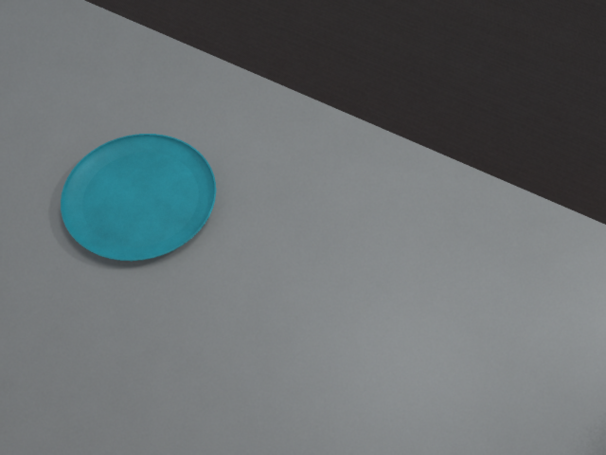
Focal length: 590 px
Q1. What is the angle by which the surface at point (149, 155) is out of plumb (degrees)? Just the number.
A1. 89

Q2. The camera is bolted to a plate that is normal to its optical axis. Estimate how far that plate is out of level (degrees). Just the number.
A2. 31

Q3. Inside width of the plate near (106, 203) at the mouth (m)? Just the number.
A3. 0.14

